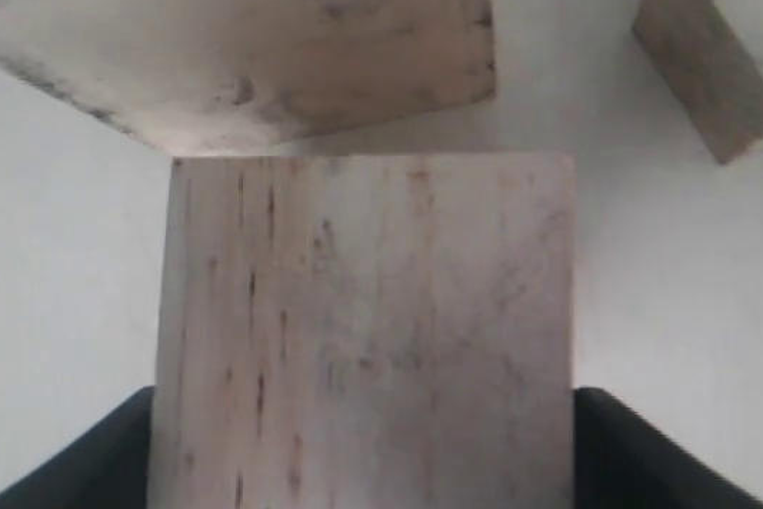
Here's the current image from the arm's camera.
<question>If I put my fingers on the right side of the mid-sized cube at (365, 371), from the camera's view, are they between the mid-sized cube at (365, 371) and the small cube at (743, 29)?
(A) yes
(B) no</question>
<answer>(A) yes</answer>
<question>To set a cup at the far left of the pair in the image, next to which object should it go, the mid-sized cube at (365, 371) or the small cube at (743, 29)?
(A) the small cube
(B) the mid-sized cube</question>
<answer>(B) the mid-sized cube</answer>
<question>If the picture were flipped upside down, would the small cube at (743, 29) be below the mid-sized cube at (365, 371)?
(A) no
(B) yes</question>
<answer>(B) yes</answer>
